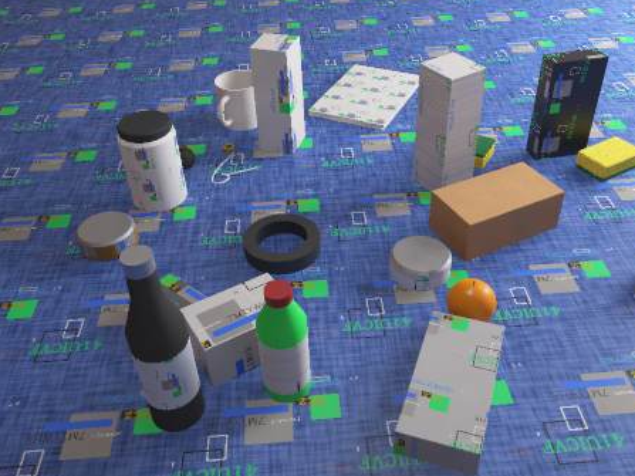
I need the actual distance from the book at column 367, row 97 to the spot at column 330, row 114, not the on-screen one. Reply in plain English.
About 10.2 cm.
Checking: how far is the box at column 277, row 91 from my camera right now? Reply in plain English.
The camera is 111.2 cm from the box at column 277, row 91.
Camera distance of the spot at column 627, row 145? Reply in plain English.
Looks like 110.8 cm.
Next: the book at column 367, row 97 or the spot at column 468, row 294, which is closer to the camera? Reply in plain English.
The spot at column 468, row 294 is nearer.
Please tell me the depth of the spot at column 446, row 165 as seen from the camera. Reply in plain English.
102.2 cm, roughly.
